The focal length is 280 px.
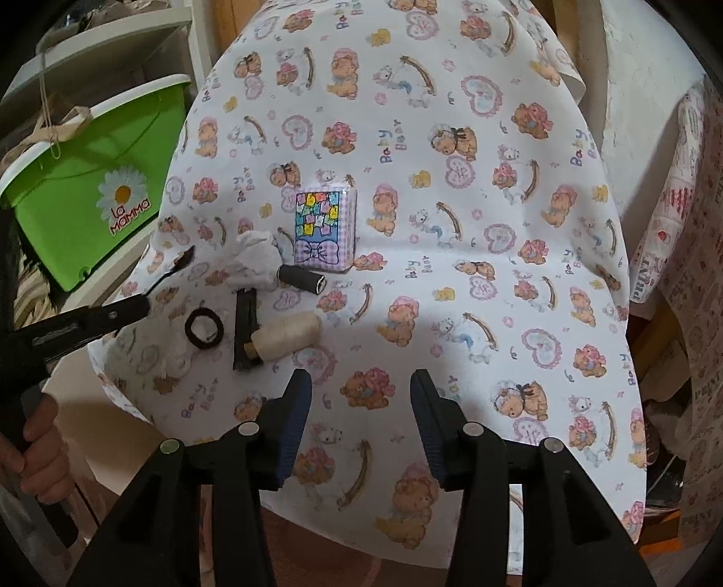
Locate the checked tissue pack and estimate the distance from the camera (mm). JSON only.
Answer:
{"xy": [323, 230], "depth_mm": 231}

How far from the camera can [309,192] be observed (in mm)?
226

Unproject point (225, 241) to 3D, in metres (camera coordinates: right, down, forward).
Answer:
(-0.167, -0.077, 0.305)

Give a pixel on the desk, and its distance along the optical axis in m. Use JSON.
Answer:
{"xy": [452, 294], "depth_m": 0.217}

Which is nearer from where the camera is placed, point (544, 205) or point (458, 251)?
point (544, 205)

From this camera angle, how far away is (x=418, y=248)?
0.26 m

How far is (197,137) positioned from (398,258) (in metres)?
0.26

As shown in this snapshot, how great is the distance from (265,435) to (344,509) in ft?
0.26

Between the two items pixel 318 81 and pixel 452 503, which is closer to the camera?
pixel 452 503

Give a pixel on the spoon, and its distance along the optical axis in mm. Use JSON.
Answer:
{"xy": [181, 262], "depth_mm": 307}

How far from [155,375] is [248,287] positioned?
122 mm

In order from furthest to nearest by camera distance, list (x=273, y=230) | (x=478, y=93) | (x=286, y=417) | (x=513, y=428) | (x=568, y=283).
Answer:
(x=273, y=230)
(x=568, y=283)
(x=478, y=93)
(x=513, y=428)
(x=286, y=417)

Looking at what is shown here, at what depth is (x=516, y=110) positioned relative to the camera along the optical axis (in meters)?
0.15

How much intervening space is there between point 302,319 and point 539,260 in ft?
0.75

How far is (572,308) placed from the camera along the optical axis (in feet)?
0.62

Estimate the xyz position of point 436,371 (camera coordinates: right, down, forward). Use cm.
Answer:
(4.8, 4.3, 17.0)

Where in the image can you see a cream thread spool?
(289, 337)

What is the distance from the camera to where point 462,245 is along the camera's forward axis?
242mm

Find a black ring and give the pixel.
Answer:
[204,328]

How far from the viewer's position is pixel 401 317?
0.680 feet

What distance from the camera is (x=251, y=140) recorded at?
233mm

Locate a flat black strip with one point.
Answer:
(245,330)

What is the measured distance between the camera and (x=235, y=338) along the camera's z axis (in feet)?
0.66
